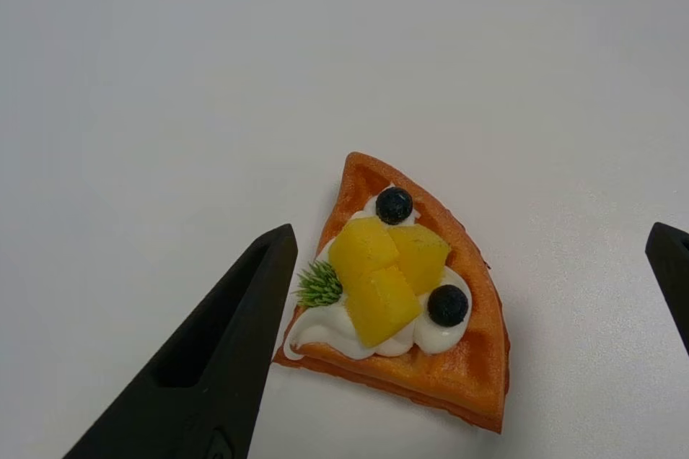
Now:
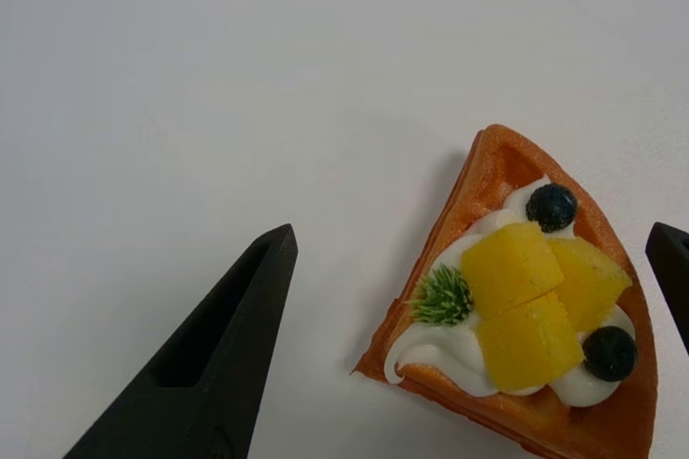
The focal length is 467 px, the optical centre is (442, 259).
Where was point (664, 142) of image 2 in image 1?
[508, 144]
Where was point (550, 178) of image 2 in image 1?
[394, 184]
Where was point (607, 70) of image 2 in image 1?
[455, 97]
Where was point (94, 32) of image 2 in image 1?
[43, 135]
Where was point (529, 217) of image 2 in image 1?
[378, 215]
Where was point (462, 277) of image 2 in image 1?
[329, 266]
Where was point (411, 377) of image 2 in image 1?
[309, 354]
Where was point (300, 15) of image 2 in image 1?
[207, 96]
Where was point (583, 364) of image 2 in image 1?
[430, 318]
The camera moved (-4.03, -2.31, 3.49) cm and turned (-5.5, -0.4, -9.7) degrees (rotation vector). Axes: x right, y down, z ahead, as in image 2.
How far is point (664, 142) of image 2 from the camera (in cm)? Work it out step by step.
Match in image 1: (508, 144)
Lens distortion: small
With the camera's turn undone = (508, 144) rotated by (5.5, 0.4, 9.7) degrees = (536, 109)
Parallax in x = 536 - 664 = -128 px
Pixels from centre = 536 - 442 = 94 px
Depth = (focal length · move right - pixels from centre · move ahead) / parallax = (467 · (-4.03) - 94 · 3.49) / (-128) = (-1882.01 - 328.06) / (-128) = -2210.07 / (-128) = 17.3 cm
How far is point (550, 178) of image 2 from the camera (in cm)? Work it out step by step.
Match in image 1: (394, 184)
Lens distortion: small
With the camera's turn undone = (394, 184) rotated by (5.5, 0.4, 9.7) degrees = (414, 130)
Parallax in x = 414 - 550 = -136 px
Pixels from centre = 414 - 442 = -28 px
Depth = (focal length · move right - pixels from centre · move ahead) / parallax = (467 · (-4.03) - (-28) · 3.49) / (-136) = (-1882.01 - (-97.72)) / (-136) = -1784.29 / (-136) = 13.1 cm
